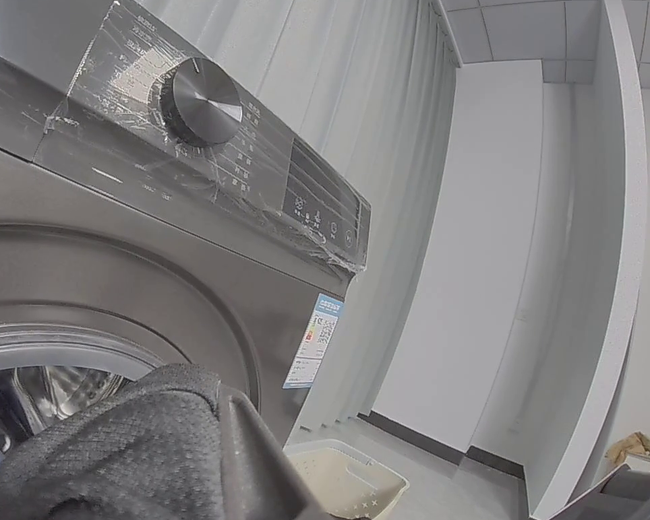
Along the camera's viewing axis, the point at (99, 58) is 5.5 in out.
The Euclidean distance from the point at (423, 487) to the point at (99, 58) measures 83.7 in.
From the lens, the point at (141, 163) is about 7.1 in away.
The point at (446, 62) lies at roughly 100.8 in from the camera.
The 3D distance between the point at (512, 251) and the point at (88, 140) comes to 105.3 in.
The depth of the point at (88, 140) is 5.9 in.
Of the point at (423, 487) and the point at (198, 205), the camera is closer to the point at (198, 205).
